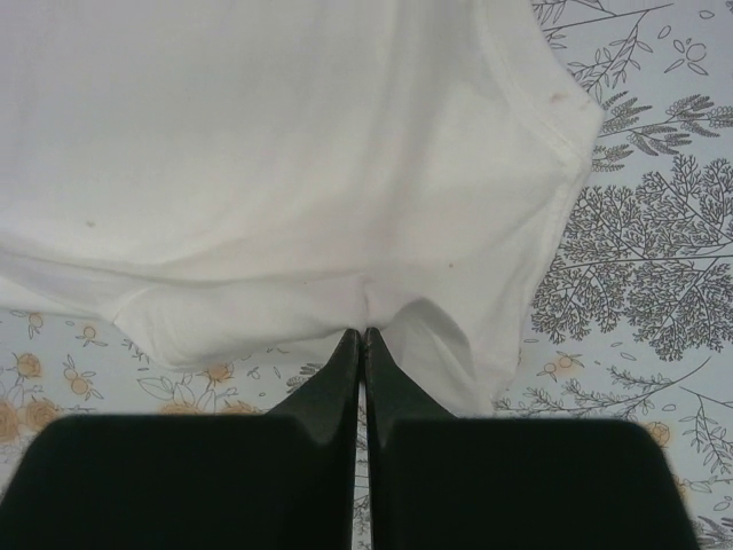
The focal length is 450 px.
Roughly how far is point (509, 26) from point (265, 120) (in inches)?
5.20

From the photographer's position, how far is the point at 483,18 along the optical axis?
217 mm

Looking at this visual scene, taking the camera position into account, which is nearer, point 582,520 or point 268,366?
point 582,520

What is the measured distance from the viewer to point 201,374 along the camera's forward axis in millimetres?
286

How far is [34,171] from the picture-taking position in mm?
269

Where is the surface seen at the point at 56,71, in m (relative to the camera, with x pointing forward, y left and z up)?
(0.254, 0.177, 0.119)

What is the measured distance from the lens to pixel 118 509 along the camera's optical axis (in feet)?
0.098

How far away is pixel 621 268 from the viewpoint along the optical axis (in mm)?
236

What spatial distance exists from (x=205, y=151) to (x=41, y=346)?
0.590 feet

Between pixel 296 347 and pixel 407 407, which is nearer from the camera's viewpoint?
pixel 407 407

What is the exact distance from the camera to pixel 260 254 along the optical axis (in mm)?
256

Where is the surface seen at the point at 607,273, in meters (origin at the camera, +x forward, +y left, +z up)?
(0.237, -0.128, 0.004)

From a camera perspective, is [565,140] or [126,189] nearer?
[565,140]

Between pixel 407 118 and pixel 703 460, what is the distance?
9.97 inches

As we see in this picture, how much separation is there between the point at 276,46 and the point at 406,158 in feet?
0.295

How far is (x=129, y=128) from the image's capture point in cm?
25.5

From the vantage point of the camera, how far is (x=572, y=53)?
0.216 meters

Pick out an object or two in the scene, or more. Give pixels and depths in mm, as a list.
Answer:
- hem [378, 315]: 243 mm
- sleeve [538, 229]: 232 mm
